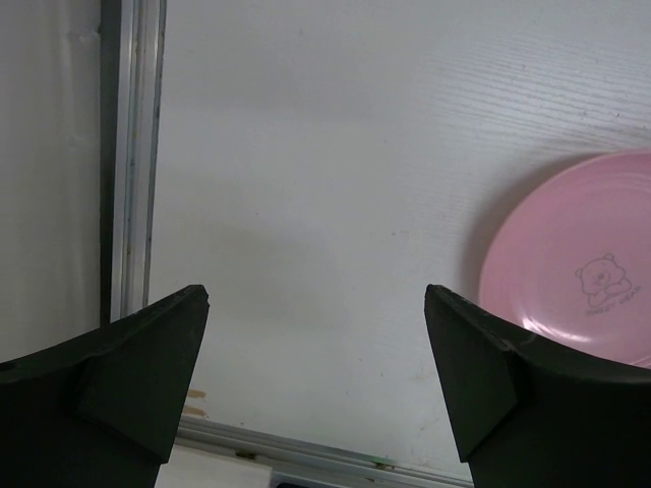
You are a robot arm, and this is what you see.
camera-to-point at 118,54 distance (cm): 33
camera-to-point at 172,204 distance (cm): 33
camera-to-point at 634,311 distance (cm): 31
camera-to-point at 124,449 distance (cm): 9
